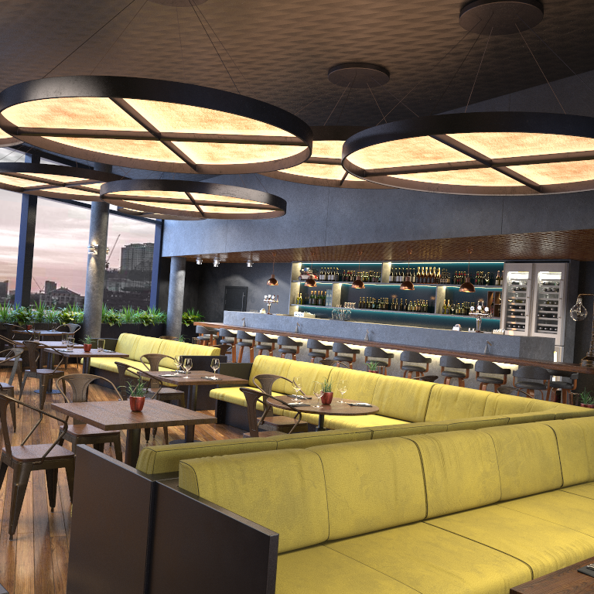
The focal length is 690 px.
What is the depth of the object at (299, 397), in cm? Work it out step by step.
Edges: (286, 395), (312, 397)
True span ≈ 24.3 cm
Span in the image = √((312 − 286)² + (397 − 395)²) = 26 px
Distance = focal length × true span / span in the image = 690 × 24.3 / 26 = 644.9 cm
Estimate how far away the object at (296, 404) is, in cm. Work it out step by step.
Edges: (286, 405), (308, 404)
True span ≈ 19.1 cm
Span in the image = √((308 − 286)² + (405 − 404)²) = 22 px
Distance = focal length × true span / span in the image = 690 × 19.1 / 22 = 599.0 cm
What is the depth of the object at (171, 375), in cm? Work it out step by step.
Edges: (160, 375), (180, 374)
True span ≈ 21.9 cm
Span in the image = √((180 − 160)² + (375 − 374)²) = 20 px
Distance = focal length × true span / span in the image = 690 × 21.9 / 20 = 755.5 cm
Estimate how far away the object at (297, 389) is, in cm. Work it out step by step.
Edges: (296, 377), (299, 399)
True span ≈ 21.0 cm
Span in the image = √((299 − 296)² + (399 − 377)²) = 22 px
Distance = focal length × true span / span in the image = 690 × 21.0 / 22 = 658.6 cm
